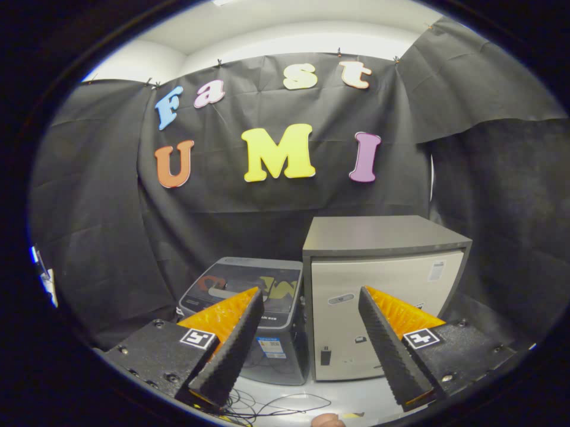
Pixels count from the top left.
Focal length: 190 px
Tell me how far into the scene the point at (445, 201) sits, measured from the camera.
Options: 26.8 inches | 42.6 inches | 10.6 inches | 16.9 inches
26.8 inches
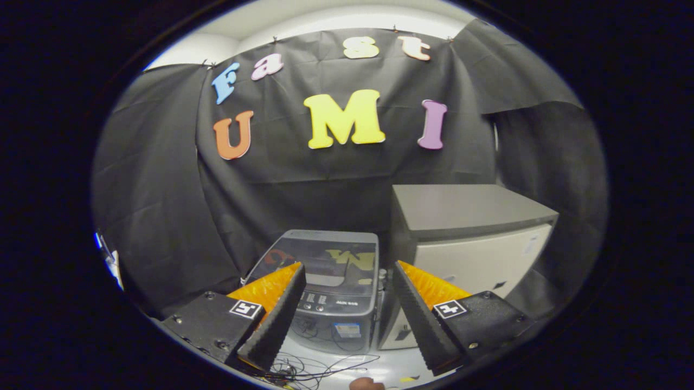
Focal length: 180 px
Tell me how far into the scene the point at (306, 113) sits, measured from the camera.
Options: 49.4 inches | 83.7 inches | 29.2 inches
29.2 inches
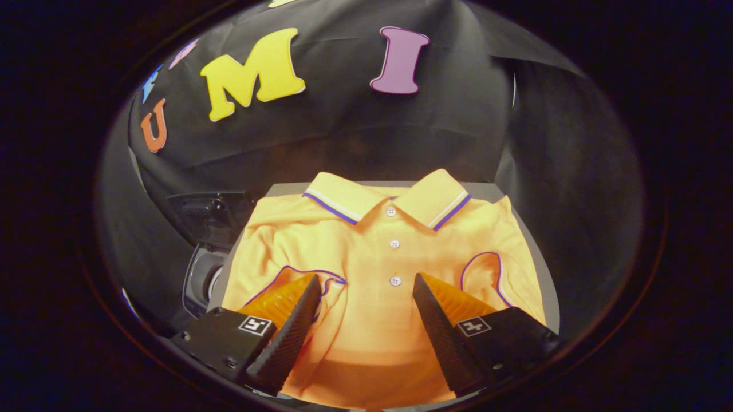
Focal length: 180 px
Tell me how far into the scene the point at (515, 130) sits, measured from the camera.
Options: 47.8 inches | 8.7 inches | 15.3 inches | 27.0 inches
15.3 inches
